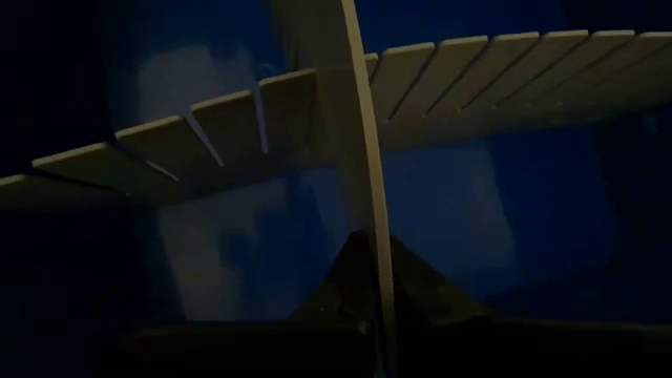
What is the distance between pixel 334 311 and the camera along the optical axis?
0.198 ft

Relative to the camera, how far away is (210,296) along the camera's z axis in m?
0.224

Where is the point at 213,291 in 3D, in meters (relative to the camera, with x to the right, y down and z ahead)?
(-0.083, 0.067, 0.225)

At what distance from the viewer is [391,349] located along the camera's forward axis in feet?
0.252

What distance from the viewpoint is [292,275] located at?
0.229 m

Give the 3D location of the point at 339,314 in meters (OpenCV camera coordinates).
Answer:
(0.000, 0.022, 0.059)

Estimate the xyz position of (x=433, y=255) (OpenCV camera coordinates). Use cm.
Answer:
(6.9, 4.8, 24.9)

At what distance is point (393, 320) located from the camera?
0.076m

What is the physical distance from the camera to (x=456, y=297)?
0.065 meters

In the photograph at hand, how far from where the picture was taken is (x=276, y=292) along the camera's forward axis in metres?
0.227

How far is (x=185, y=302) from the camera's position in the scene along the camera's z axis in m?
0.222

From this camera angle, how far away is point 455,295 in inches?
2.60
